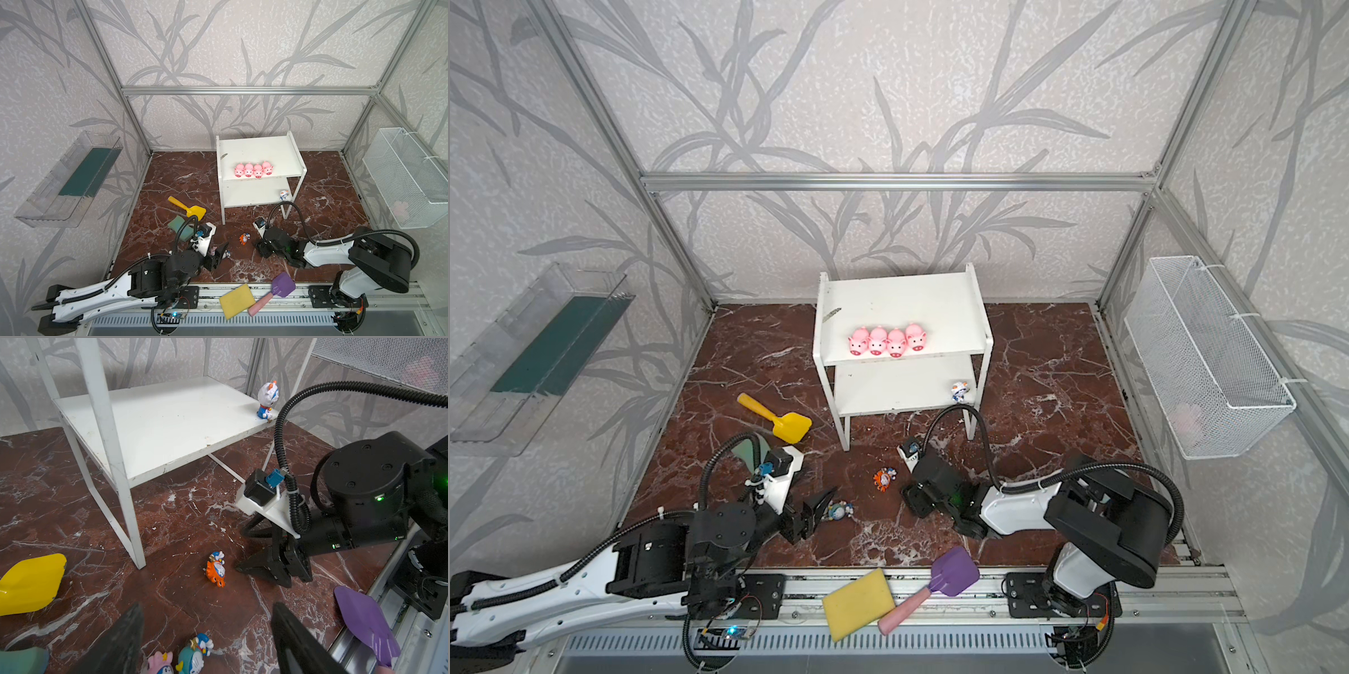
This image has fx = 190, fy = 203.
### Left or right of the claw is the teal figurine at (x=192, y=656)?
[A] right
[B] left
[B]

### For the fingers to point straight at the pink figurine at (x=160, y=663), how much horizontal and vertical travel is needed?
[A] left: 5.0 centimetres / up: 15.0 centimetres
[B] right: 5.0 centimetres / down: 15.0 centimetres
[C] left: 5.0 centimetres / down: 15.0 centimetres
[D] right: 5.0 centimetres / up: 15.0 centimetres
[C]

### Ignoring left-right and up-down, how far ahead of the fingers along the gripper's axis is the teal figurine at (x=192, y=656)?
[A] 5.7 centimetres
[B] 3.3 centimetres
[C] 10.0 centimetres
[A]

